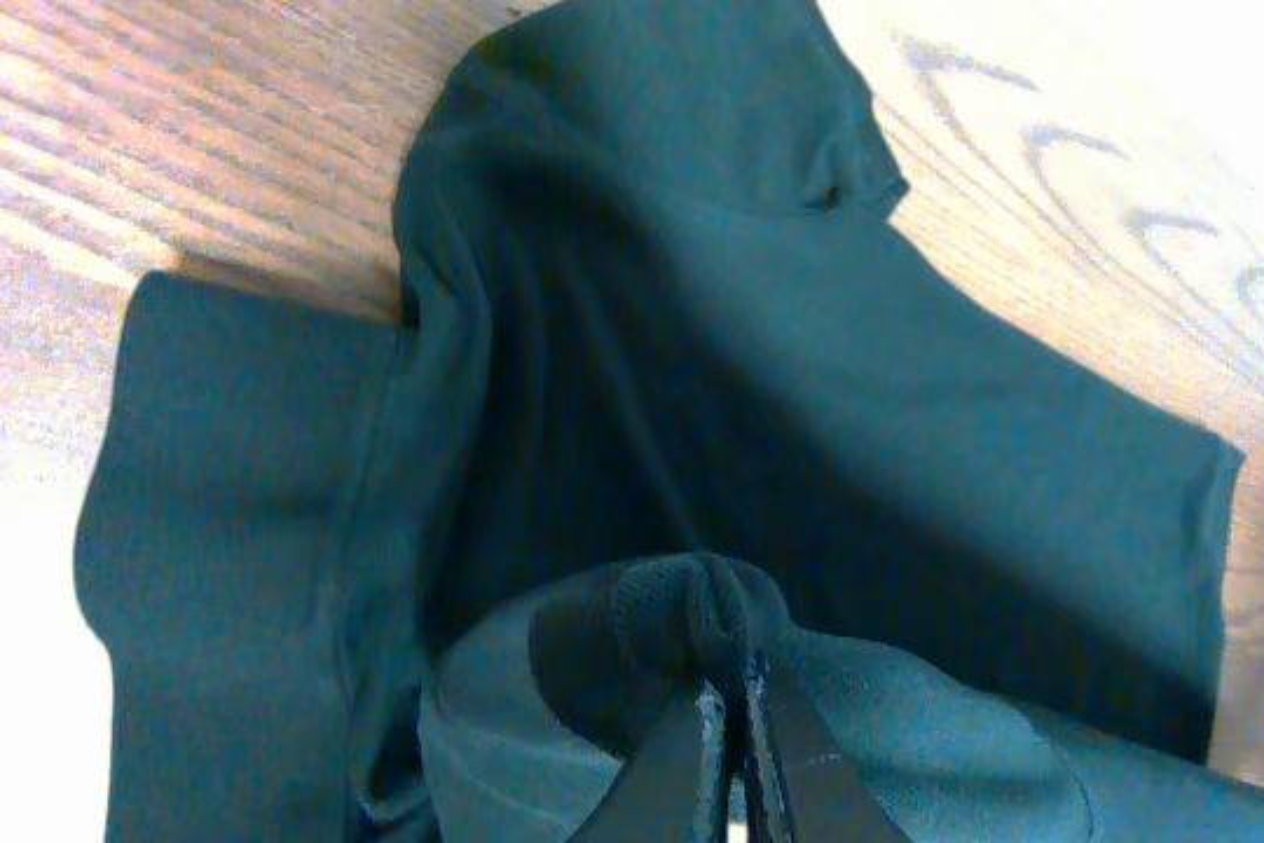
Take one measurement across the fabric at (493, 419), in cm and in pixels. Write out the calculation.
True size ≈ 45.1 cm
Opposite edges: (102, 459), (1071, 361)
Size in the image = √((1071 - 102)² + (459 - 361)²) = 974 px
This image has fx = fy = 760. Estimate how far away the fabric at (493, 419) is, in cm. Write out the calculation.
Distance from the camera = focal length · true size / size in the image = 760 · 45.1 / 974 = 35.2 cm
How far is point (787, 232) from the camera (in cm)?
35.2
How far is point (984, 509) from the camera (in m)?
0.408
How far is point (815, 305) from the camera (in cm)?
35.9
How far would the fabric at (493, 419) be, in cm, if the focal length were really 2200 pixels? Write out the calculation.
Distance from the camera = focal length · true size / size in the image = 2200 · 45.1 / 974 = 101.9 cm
